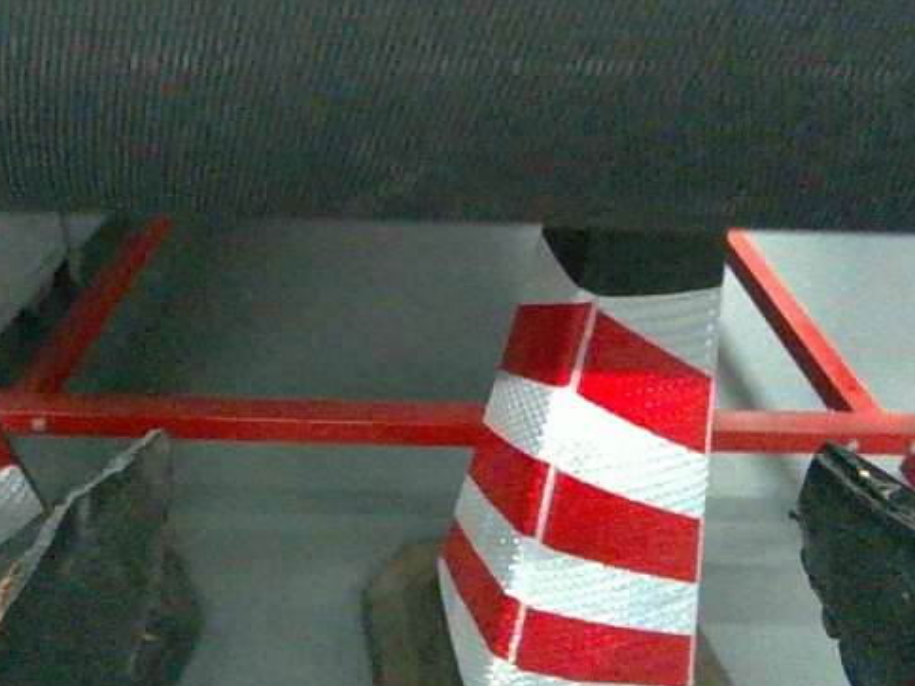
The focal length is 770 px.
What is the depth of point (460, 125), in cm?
11.4
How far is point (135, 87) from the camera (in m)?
0.109
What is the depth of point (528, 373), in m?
0.583
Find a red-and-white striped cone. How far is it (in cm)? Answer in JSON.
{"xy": [573, 547], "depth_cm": 58.2}
